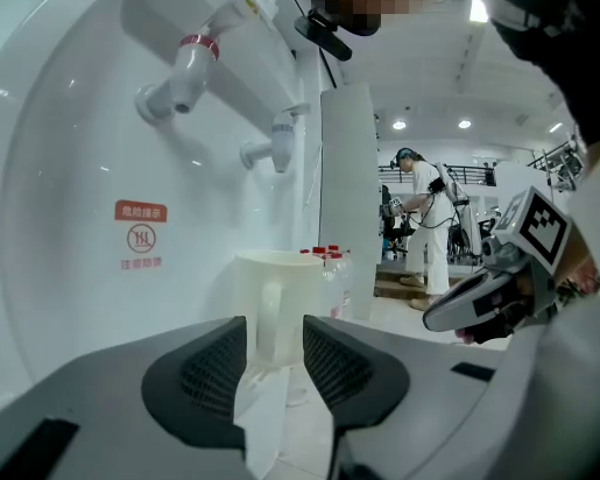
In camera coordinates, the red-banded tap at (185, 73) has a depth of 0.05 m.
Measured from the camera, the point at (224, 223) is 0.15 m away.
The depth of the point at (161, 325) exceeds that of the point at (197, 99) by 0.03 m.
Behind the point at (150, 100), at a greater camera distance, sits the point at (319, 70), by 1.27 m.
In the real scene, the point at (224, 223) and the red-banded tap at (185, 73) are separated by 0.12 m, point to point.
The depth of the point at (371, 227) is 1.23 m.
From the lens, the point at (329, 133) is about 1.32 m away.
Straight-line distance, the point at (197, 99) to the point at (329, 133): 1.53 m.
